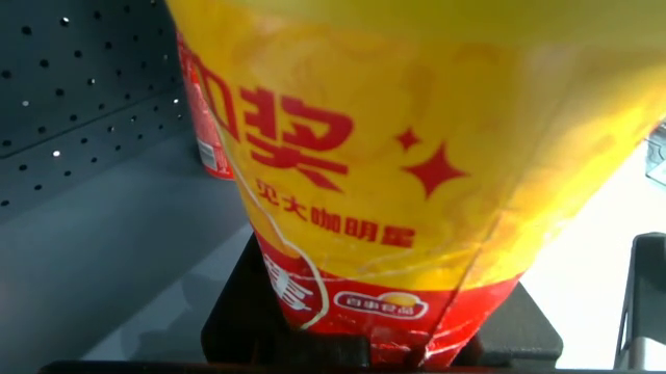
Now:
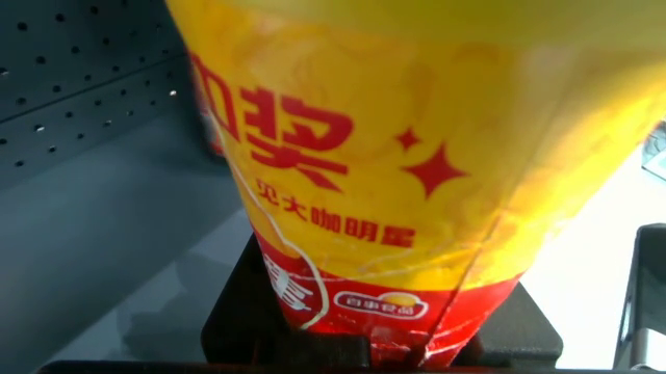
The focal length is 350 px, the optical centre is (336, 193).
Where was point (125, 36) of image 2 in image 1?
[135, 67]
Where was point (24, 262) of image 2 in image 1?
[40, 280]
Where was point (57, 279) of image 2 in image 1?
[71, 296]
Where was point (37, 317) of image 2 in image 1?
[52, 332]
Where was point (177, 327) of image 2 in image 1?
[182, 341]
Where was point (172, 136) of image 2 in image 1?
[179, 158]
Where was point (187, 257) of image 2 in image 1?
[193, 273]
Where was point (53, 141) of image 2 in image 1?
[69, 165]
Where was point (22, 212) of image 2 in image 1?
[39, 233]
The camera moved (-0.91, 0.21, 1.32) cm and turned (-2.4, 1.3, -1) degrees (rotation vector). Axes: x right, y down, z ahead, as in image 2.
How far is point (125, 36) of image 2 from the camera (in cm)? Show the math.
Match in image 1: (135, 67)
Lens distortion: small
With the camera's turn undone = (135, 67) rotated by (2.4, -1.3, 1) degrees = (123, 45)
Parallax in y = 45 − 36 = 9 px, too small to triangulate
Depth by eye ≈ 30.1 cm
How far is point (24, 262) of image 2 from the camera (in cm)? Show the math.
Match in image 1: (40, 280)
Lens distortion: small
With the camera's turn undone = (40, 280) rotated by (2.4, -1.3, 1) degrees = (28, 261)
Parallax in x = 28 − 24 = 4 px, too small to triangulate
Depth by eye ≈ 25.1 cm
